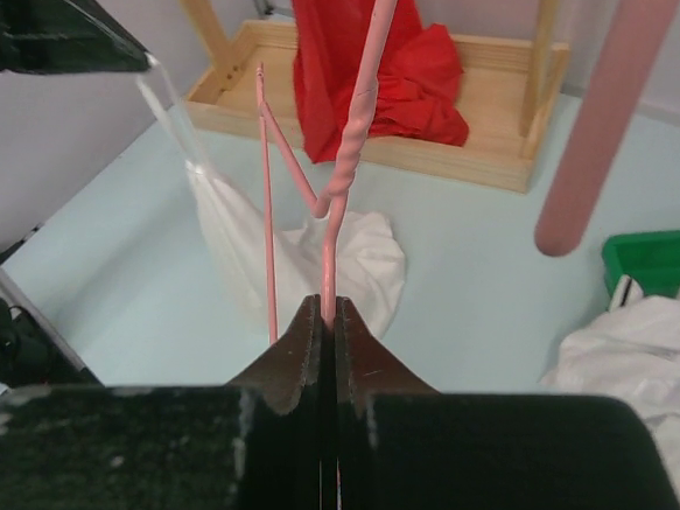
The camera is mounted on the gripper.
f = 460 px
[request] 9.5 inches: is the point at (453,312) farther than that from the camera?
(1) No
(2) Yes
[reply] 2
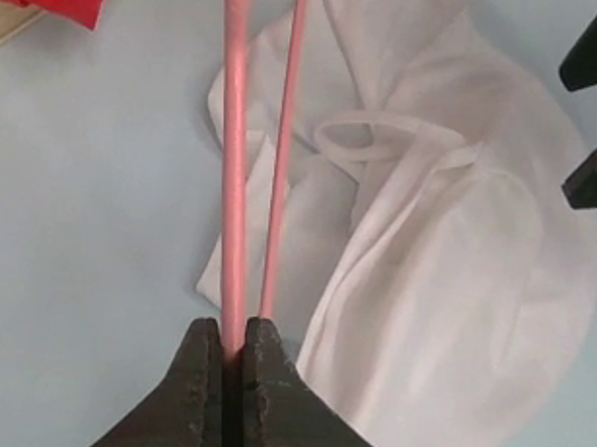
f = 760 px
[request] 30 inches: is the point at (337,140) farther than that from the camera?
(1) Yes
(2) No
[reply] 2
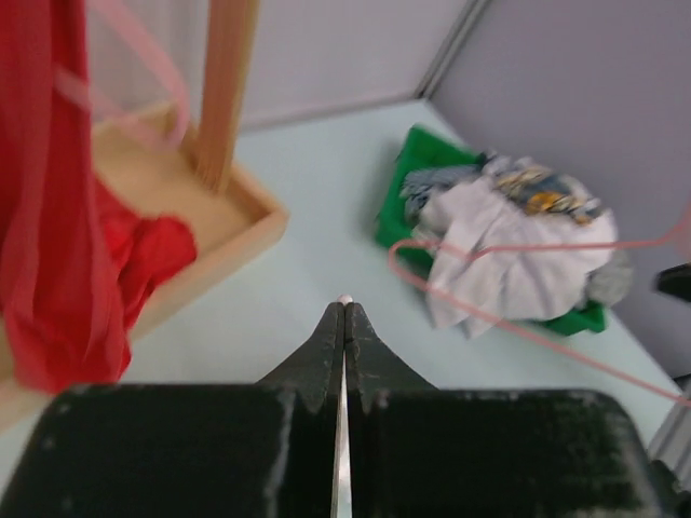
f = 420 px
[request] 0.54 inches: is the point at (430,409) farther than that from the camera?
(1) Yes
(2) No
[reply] 1
